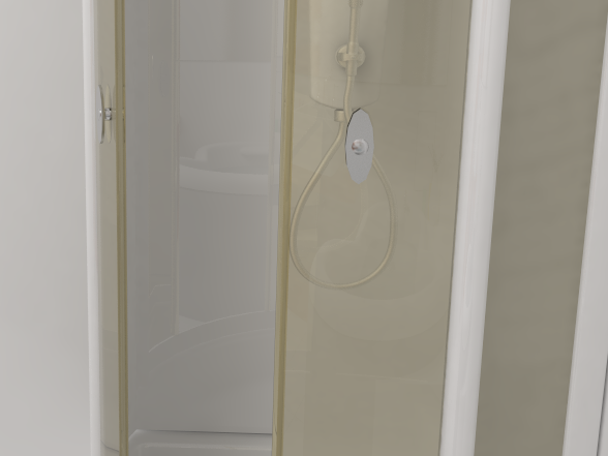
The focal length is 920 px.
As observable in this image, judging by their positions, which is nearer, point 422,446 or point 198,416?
point 422,446

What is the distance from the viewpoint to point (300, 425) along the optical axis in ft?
4.84

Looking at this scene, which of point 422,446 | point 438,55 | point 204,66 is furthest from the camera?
point 204,66

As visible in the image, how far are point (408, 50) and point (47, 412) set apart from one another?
1533 millimetres

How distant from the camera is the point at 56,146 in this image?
2224 mm

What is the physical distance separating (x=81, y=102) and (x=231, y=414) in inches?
34.8

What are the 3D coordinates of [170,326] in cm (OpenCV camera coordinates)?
(-34, 25, 232)

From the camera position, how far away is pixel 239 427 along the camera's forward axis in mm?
2387

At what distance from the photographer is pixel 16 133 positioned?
221cm

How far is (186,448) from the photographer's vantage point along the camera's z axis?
2.33 meters

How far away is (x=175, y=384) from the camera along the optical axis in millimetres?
2353

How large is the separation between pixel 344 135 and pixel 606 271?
448 millimetres

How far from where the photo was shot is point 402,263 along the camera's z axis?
4.57 feet

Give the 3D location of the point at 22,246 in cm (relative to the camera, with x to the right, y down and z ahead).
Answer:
(-72, 5, 228)

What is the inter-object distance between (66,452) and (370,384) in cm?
127

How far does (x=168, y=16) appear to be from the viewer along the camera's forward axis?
7.04ft

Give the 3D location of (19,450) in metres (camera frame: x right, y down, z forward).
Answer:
(-0.76, 0.60, 2.40)

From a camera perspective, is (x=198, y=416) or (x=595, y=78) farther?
(x=198, y=416)

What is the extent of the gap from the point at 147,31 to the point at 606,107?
1.16 metres

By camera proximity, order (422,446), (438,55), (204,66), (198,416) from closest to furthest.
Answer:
1. (438,55)
2. (422,446)
3. (204,66)
4. (198,416)

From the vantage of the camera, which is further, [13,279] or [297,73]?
[13,279]

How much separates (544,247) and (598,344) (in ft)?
0.60

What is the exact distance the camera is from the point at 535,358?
4.74 ft
